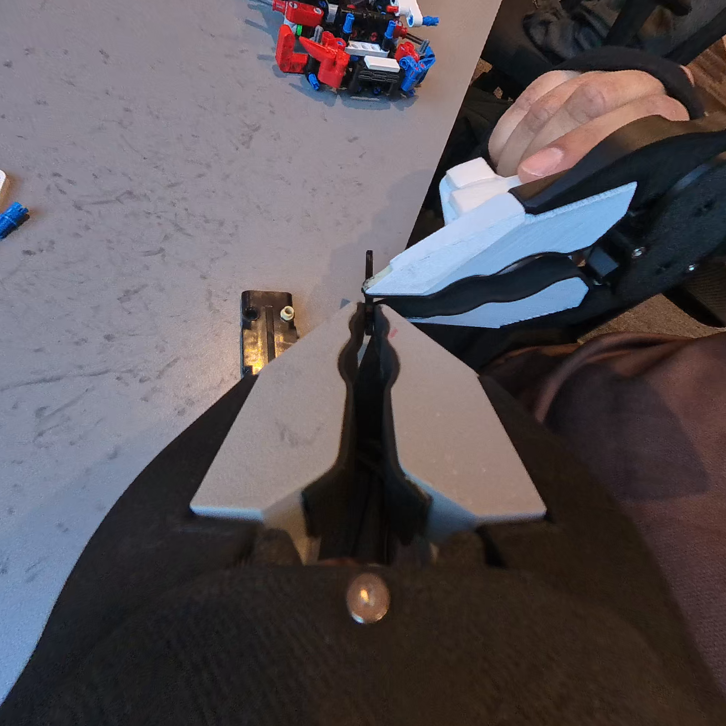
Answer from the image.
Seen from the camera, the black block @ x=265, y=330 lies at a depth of 7 inches.
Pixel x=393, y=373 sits 4 inches from the camera.
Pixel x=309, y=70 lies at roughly 9 inches from the camera.
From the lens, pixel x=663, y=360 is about 8 inches away.
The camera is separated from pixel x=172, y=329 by 6 inches.
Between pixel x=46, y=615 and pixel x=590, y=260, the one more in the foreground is pixel x=46, y=615.
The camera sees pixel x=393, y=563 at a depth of 7 inches.
